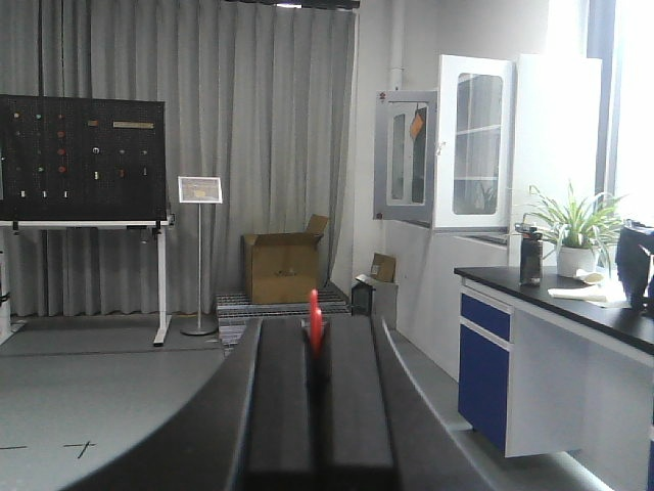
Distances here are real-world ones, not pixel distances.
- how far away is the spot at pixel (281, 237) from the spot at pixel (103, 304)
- 1.52 m.
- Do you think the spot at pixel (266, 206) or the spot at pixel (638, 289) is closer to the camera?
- The spot at pixel (638, 289).
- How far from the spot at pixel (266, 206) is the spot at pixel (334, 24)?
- 1.60 m.
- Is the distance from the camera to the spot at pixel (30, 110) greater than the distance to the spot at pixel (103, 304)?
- No.
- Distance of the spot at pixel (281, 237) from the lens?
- 3.66 m.
